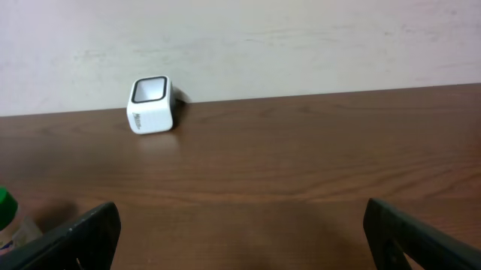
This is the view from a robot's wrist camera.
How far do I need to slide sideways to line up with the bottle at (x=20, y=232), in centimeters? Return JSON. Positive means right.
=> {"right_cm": -23.2}
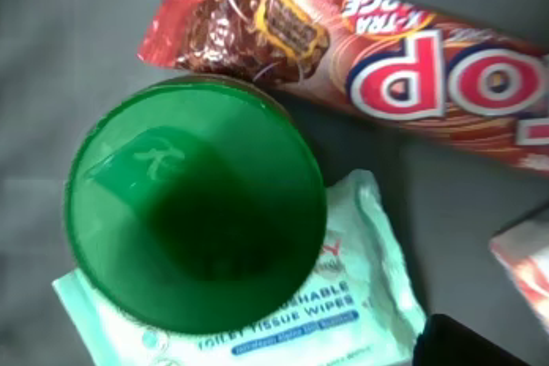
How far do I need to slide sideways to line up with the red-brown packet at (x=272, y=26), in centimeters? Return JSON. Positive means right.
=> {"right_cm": 2.6}
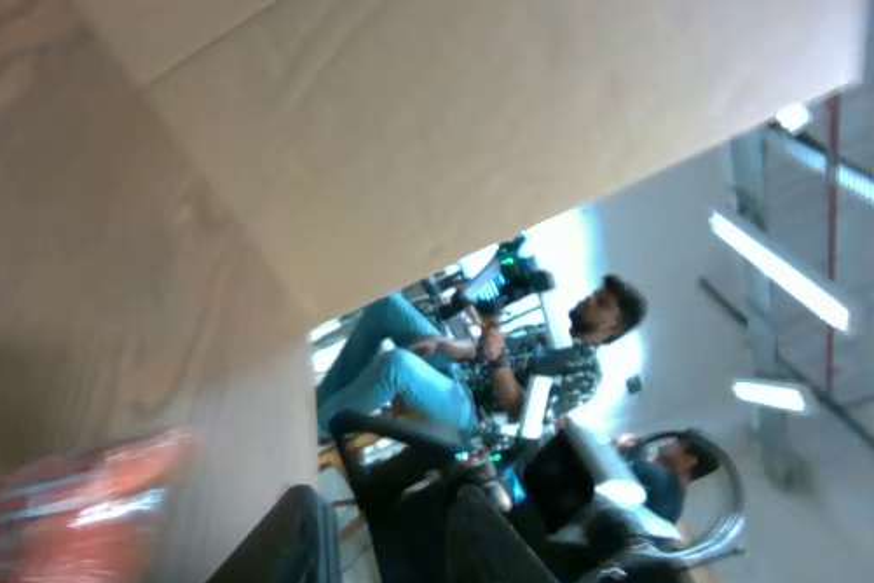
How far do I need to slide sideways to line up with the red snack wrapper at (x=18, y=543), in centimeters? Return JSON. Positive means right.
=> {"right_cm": -16.7}
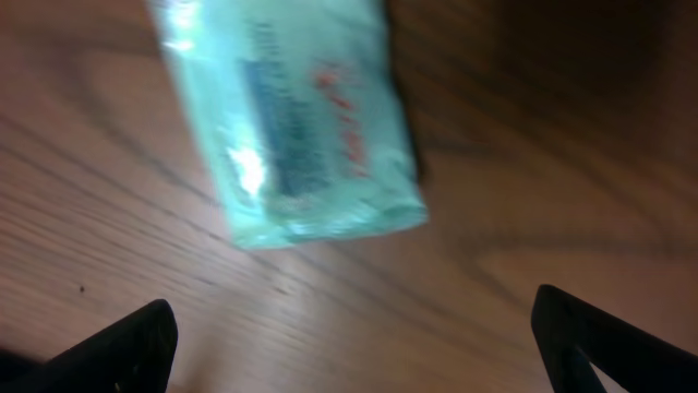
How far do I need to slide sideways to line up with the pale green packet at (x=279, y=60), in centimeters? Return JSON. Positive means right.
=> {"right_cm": -2.3}
